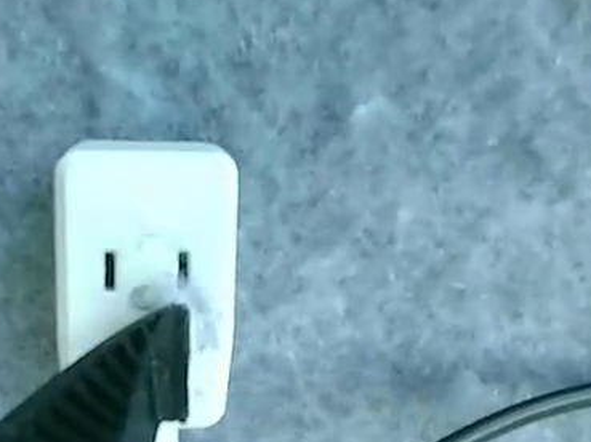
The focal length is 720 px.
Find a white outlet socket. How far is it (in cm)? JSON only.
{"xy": [144, 273], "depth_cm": 12.3}
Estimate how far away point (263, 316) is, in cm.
13.9
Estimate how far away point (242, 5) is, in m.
0.13
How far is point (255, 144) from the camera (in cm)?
13.4
